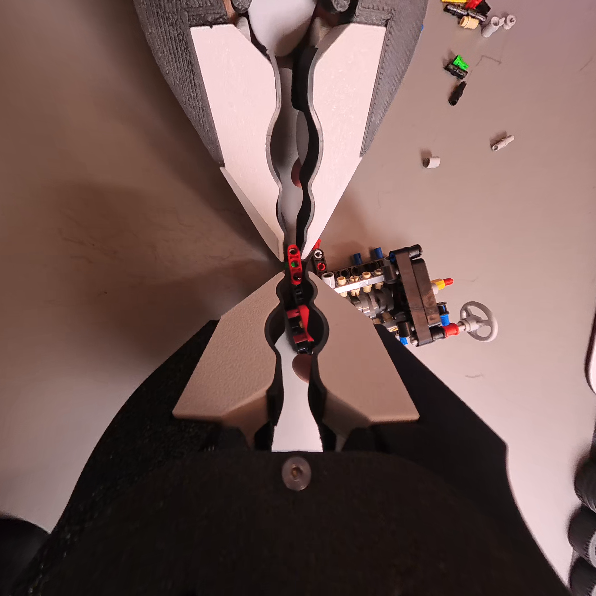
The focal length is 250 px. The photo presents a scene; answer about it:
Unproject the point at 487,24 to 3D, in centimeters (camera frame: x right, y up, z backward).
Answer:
(14.0, 20.2, -18.5)

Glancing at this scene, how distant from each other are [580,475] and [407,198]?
280 millimetres

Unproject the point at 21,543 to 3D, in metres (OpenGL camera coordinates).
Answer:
(-0.171, -0.152, -0.155)

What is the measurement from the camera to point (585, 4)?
0.20 m

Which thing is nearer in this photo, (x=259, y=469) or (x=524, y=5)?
(x=259, y=469)

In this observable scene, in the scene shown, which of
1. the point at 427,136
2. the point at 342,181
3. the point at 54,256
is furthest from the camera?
the point at 427,136

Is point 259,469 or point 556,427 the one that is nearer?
point 259,469

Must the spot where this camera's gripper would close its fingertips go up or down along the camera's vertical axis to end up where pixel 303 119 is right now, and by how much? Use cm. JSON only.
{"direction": "up", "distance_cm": 8.6}

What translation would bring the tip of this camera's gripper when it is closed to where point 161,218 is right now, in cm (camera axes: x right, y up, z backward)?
(-9.1, 3.8, -1.3)

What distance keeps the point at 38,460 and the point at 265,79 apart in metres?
0.25

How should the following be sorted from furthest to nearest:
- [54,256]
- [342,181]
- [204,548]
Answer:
[54,256]
[342,181]
[204,548]

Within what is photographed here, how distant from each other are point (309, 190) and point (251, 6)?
0.212ft

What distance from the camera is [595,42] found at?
7.93 inches

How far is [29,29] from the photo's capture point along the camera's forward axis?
5.93 inches

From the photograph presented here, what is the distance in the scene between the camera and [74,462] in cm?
16.4

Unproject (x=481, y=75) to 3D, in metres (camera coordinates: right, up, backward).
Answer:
(0.140, 0.169, -0.190)

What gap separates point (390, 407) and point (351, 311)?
0.04 m

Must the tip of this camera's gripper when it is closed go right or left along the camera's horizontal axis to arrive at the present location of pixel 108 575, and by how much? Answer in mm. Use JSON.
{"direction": "left", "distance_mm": 29}

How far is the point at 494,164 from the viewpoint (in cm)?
19.5

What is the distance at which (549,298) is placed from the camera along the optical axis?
0.21m

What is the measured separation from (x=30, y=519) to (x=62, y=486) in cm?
2.7

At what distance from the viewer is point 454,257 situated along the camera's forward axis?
0.636ft

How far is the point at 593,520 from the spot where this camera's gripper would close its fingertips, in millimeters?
325

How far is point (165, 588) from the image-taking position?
0.04m

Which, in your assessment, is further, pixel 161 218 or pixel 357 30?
pixel 161 218

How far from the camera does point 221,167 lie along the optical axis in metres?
0.11

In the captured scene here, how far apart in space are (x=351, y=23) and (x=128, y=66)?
0.16m
